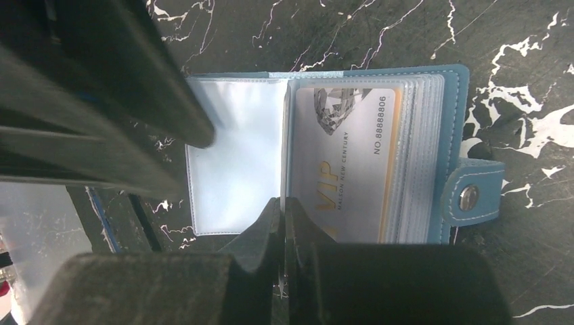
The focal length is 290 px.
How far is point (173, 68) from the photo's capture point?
128 millimetres

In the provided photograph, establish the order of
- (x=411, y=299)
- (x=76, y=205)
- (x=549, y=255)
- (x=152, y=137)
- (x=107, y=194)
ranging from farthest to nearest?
(x=76, y=205) → (x=107, y=194) → (x=152, y=137) → (x=549, y=255) → (x=411, y=299)

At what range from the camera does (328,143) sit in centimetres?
14.5

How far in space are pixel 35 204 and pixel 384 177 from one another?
55.8 centimetres

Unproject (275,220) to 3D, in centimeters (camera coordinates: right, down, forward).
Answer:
(-0.4, 2.0, 10.8)

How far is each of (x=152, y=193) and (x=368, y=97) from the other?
0.101 m

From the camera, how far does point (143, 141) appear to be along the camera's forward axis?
108mm

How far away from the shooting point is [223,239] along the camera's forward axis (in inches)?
9.08

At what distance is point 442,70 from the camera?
0.412ft

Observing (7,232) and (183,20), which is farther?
(7,232)

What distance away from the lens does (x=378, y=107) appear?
12.8 centimetres

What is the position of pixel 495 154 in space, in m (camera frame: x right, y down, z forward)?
(0.090, -0.005, 0.126)

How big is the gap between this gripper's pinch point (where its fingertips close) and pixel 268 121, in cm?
4.9

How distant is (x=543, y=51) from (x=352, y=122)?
7.7 centimetres

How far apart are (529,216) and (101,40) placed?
19.1 cm

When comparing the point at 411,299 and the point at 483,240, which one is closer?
the point at 411,299

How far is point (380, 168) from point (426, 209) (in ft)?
0.093

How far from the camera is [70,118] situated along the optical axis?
0.096m

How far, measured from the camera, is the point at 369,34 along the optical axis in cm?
14.8

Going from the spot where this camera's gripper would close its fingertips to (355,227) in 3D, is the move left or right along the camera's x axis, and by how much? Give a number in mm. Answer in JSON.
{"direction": "right", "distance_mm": 35}

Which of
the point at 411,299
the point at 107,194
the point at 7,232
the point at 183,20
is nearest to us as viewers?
the point at 411,299

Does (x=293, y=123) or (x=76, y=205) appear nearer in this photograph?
(x=293, y=123)

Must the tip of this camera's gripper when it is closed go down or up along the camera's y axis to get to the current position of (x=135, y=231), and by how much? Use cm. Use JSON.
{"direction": "down", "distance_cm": 5.1}

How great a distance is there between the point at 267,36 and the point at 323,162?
0.296 ft

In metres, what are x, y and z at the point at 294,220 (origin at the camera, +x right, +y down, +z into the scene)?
(0.003, 0.020, 0.107)

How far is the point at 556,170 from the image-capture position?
0.116m

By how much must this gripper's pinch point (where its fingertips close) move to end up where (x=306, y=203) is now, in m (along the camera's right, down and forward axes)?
(0.012, 0.001, 0.007)
